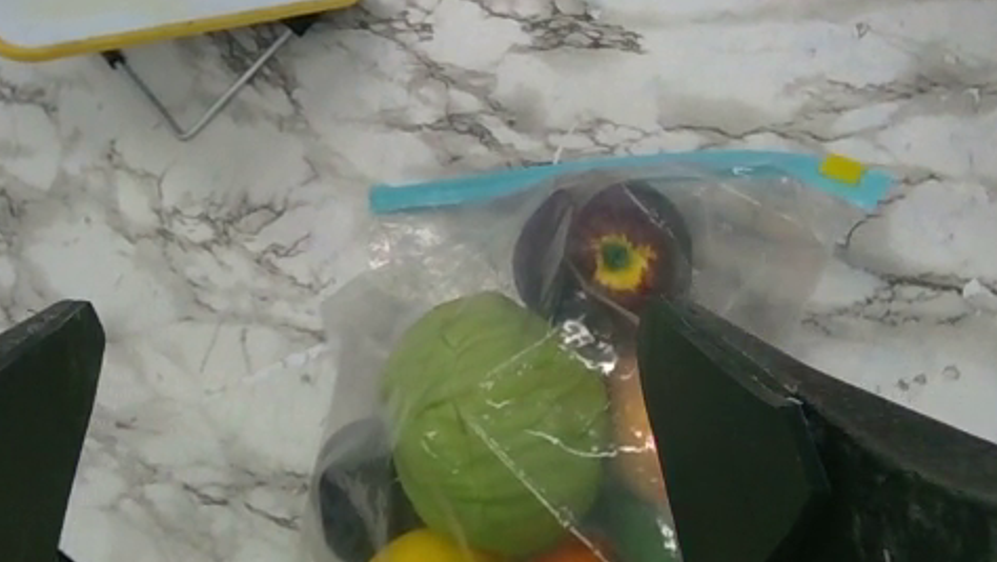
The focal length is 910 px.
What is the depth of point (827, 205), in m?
0.413
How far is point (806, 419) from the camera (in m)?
0.093
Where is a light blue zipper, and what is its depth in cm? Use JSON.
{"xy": [861, 188], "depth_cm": 41.0}
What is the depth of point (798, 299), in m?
0.403
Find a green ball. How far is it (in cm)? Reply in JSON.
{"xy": [495, 398], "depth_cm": 33.3}
